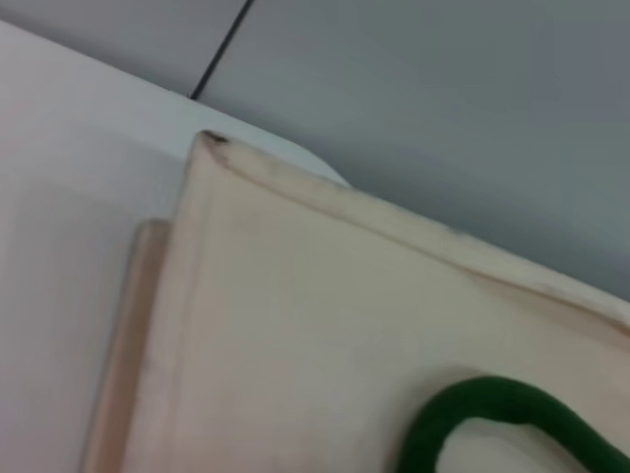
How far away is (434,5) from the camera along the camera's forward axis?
284 mm

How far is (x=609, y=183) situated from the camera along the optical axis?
365mm

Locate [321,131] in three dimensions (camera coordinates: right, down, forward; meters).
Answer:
(0.003, -0.051, 0.340)

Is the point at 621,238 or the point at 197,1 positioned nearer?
the point at 197,1

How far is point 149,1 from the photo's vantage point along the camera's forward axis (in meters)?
0.289

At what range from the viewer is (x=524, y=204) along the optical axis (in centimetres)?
37.5

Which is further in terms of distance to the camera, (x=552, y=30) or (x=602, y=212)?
(x=602, y=212)

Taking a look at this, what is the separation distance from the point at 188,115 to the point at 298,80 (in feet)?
0.169

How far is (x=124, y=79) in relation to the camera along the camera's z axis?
30.6 cm

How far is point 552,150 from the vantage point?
0.347 meters

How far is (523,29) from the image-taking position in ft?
0.955

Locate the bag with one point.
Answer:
(303, 334)

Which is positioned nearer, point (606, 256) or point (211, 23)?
point (211, 23)

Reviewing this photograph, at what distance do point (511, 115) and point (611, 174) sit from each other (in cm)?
7.1

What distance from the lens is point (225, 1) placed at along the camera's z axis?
28.7 cm

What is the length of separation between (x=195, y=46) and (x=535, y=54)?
0.145 meters

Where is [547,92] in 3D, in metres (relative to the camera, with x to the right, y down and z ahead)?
(0.105, -0.065, 0.319)
